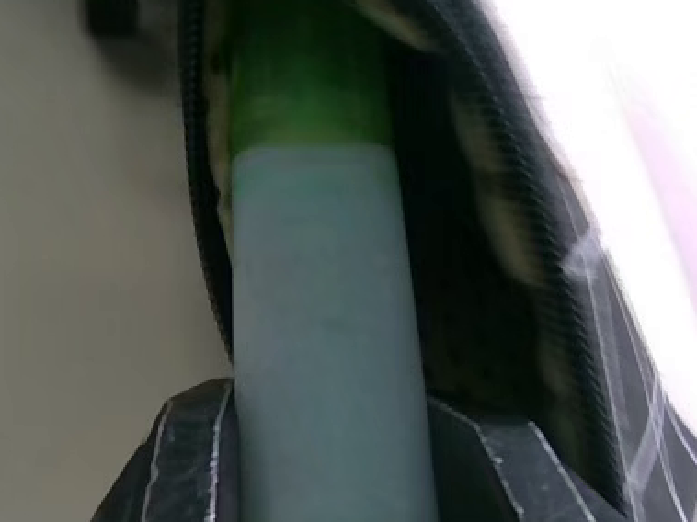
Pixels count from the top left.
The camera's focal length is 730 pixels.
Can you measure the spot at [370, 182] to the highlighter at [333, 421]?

0.034 metres

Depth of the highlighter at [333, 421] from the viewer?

0.082 metres

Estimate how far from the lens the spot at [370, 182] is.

0.099 metres

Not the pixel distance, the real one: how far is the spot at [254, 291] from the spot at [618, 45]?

0.242 metres

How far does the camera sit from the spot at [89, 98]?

0.153 metres

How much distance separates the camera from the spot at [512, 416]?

0.082 metres

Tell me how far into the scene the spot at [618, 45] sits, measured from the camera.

0.291 metres

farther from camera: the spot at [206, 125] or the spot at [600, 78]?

the spot at [600, 78]

